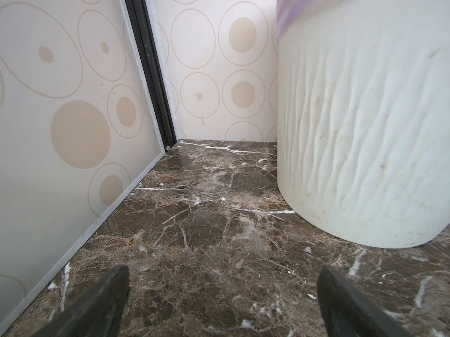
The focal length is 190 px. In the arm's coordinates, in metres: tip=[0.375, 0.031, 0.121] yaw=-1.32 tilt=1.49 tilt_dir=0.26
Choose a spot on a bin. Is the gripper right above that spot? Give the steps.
Bin: at (379, 131)
Going straight down, the gripper lands: below the image
Error right in the image: about 0.130 m
Error up in the image: about 0.089 m
Image right, in the arm's axes = (cos(yaw), sin(yaw)) = (cos(-1.32), sin(-1.32)) = (0.248, -0.969)
Image up, in the arm's axes = (-sin(yaw), cos(yaw)) = (0.969, 0.248)
Move = error right * image right + error up * image up = 0.130 * (0.248, -0.969) + 0.089 * (0.969, 0.248) = (0.118, -0.104) m
Target = tip + move = (0.375, 0.031) + (0.118, -0.104) = (0.493, -0.073) m
Distance to move = sqrt(0.118^2 + (-0.104)^2) = 0.157 m
Lined up (within 0.02 m)? 0.157 >= 0.02, so no
